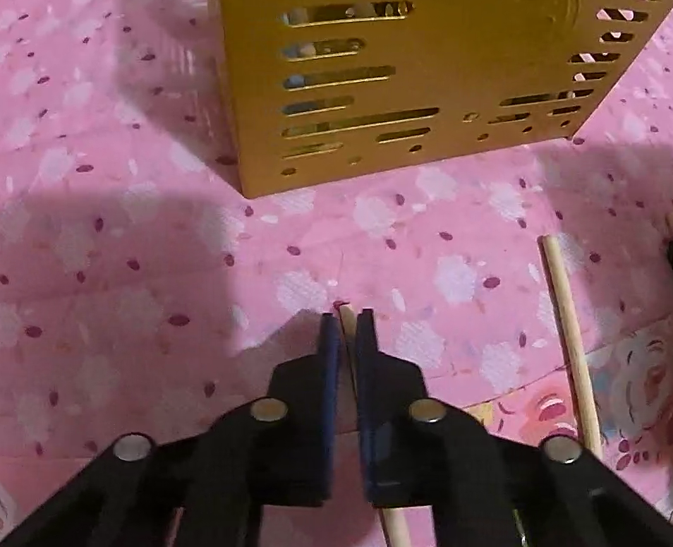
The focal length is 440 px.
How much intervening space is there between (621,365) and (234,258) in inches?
5.81

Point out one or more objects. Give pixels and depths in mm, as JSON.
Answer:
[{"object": "yellow perforated utensil holder", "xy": [416, 3], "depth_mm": 82}]

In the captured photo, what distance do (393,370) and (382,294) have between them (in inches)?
1.62

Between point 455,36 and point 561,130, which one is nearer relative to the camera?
point 455,36

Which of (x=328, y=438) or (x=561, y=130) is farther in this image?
(x=561, y=130)

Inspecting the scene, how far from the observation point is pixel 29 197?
132 millimetres

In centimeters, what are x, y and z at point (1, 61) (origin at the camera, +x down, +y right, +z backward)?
(-9.7, -16.8, -14.9)

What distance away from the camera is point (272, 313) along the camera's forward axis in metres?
0.133

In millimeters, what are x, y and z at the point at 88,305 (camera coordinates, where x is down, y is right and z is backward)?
(12, -80, -125)

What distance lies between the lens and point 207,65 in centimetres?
16.0

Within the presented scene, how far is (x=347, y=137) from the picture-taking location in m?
0.128

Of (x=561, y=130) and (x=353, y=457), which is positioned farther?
(x=561, y=130)

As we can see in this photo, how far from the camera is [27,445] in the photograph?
0.108 m

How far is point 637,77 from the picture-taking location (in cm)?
19.6

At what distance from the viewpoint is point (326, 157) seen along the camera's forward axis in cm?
13.5

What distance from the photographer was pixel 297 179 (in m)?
0.143

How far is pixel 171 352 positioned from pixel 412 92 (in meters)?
0.104

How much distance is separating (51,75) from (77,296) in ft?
0.347
